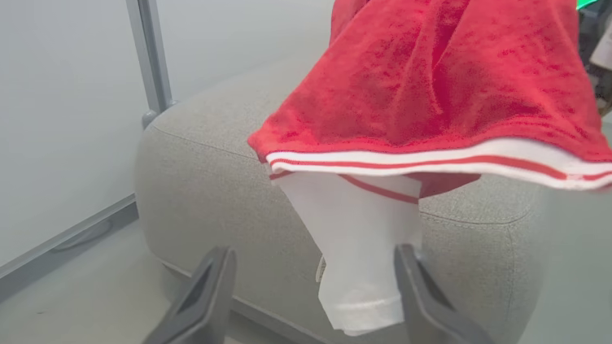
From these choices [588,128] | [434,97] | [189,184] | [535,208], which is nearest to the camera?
[588,128]

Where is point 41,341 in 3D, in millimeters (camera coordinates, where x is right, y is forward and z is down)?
(-408, 599, 261)

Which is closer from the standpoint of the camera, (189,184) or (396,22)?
(396,22)

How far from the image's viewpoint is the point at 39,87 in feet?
2.107

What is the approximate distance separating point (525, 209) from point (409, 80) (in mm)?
274

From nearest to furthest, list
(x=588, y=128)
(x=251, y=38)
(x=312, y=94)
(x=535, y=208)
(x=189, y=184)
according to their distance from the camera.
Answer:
(x=588, y=128), (x=312, y=94), (x=535, y=208), (x=189, y=184), (x=251, y=38)

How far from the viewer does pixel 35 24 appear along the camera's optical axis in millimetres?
611

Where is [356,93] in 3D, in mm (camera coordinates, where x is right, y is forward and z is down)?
(24, 189, -36)

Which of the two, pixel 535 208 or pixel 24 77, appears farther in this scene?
pixel 24 77

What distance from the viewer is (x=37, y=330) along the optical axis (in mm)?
617

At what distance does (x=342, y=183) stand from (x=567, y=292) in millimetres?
703

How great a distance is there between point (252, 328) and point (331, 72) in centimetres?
53.6

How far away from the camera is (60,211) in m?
0.732

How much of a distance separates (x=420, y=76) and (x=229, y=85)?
48.4 centimetres

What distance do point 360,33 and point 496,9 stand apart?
5.9cm

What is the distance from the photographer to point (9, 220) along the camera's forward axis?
65.2 cm

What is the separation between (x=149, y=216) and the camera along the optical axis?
57.4 cm

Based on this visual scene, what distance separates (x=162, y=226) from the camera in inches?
22.11

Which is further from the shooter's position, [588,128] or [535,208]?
[535,208]

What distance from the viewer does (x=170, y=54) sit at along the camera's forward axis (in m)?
0.856

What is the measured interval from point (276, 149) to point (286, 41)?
1.081 meters

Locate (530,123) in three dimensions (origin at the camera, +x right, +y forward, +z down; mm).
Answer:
(76, 134, -17)

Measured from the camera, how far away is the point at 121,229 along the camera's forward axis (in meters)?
0.845
